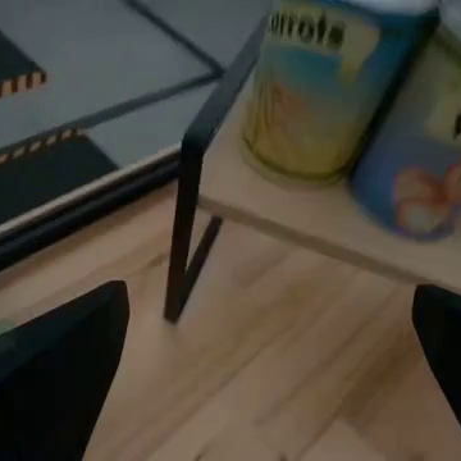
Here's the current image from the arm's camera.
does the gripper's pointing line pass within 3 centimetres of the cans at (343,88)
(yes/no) No.
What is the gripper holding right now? Nothing
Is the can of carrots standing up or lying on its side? The can of carrots is standing upright.
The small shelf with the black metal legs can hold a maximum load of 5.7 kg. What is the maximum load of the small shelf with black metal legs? 5.7 kg
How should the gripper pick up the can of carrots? Grip it firmly around its sides
